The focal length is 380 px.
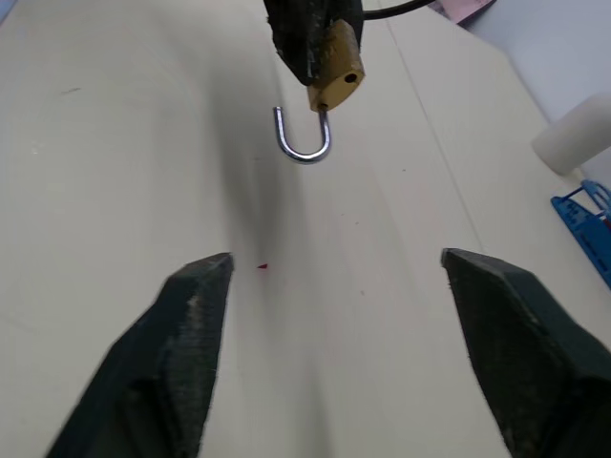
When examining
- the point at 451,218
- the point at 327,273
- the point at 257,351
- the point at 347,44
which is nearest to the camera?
the point at 347,44

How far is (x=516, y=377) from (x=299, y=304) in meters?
0.151

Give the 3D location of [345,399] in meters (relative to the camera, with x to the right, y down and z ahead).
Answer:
(0.024, 0.090, 0.197)

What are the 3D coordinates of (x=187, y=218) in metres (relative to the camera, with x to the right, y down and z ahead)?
(-0.063, -0.006, 0.208)

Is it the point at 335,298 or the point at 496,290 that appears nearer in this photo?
the point at 496,290

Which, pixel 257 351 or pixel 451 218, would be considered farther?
pixel 451 218

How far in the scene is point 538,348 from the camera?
6.2cm

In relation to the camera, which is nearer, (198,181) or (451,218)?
(198,181)

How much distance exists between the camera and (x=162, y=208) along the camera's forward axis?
0.667 feet

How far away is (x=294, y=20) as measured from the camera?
0.455 ft

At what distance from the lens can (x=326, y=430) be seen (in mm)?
184

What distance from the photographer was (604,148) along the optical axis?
559 mm

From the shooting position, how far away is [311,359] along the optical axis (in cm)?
20.0

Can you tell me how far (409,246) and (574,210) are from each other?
367 millimetres

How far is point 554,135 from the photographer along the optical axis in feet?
1.899

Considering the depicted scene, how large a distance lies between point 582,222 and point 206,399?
0.566 m

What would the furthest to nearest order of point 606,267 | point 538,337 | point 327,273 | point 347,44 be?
1. point 606,267
2. point 327,273
3. point 347,44
4. point 538,337

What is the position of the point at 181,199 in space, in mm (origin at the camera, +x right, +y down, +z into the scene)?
(-67, -16, 212)

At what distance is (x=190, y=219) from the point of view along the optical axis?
20.8 cm

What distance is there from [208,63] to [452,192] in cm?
26.1

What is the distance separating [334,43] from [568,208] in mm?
521

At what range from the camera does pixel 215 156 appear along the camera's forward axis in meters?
0.242

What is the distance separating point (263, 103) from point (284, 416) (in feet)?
0.737
